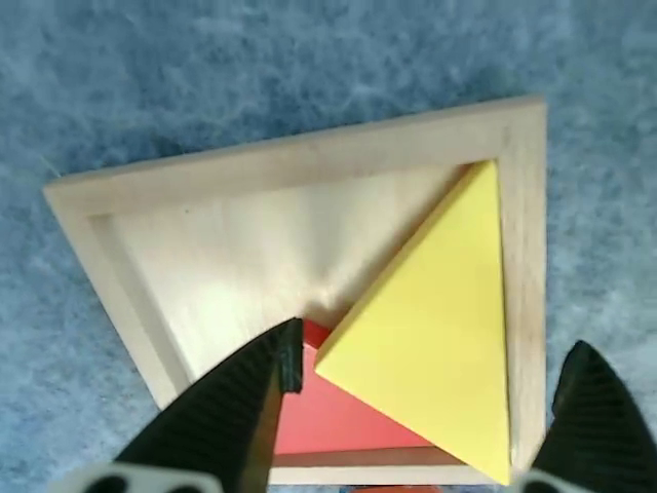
Prompt: For this photo, is the yellow triangle at 441,309 or the spot at 358,23 closer to the camera?
Response: the spot at 358,23

Prompt: How far would I have to move to get from the spot at 295,46 to the yellow triangle at 441,309 in a straight line? Round it.
Response: 3 inches

Prompt: Pick the nearer of the spot at 583,224 and the spot at 202,361.
Response: the spot at 583,224

Prompt: Which is the more distant of the spot at 194,280 and the spot at 295,46?
Response: the spot at 194,280

